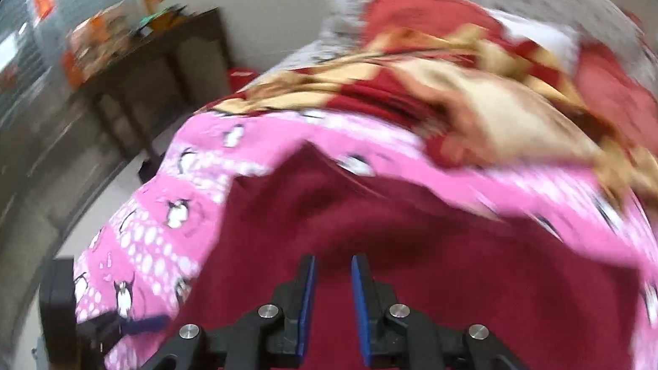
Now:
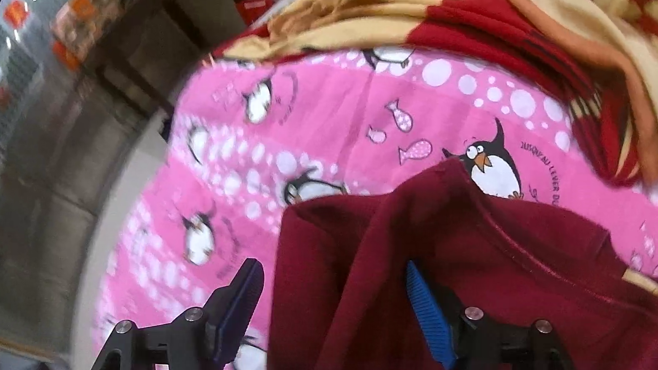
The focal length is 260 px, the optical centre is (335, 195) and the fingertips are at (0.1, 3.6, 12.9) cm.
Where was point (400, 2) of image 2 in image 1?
[330, 82]
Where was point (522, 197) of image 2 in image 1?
[369, 175]
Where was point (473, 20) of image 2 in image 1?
[364, 92]
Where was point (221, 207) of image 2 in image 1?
[197, 196]
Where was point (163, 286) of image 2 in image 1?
[142, 245]
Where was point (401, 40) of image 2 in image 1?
[322, 105]
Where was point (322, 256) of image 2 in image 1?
[240, 206]
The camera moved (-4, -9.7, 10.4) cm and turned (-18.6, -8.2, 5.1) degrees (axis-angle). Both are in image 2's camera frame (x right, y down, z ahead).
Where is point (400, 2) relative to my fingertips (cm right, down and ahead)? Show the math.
Match in image 1: (330, 82)
Lens distortion: too large to triangulate
Depth by eye ≈ 16.3 cm
Right of the camera ≈ 5.3 cm
Down from the camera ≈ -15.7 cm
Offset = (right, down, depth) - fingertips = (5.3, -15.7, 16.3) - (0.1, 3.6, 12.9) = (5.2, -19.3, 3.4) cm
Between the fingers? no
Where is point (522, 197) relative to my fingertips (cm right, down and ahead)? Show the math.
Match in image 1: (369, 175)
Lens distortion: noticeable, but triangulation still works here
With the camera's turn undone = (369, 175) rotated by (18.6, 8.2, -5.1) degrees = (407, 77)
Disparity in y = 77 - 197 = -120 px
Pixels from centre = 77 - 195 = -118 px
Depth = (focal length · move down - pixels from centre · move ahead) / disparity = (260 · (-9.7) - (-118) · 10.4) / (-120) = (-2522 - (-1227.2)) / (-120) = -1294.8 / (-120) = 10.8 cm
Right of the camera ≈ 9.6 cm
Down from the camera ≈ 0.1 cm
Offset = (right, down, depth) - fingertips = (9.6, 0.1, 10.8) - (0.1, 3.6, 12.9) = (9.5, -3.5, -2.1) cm
Between the fingers? no
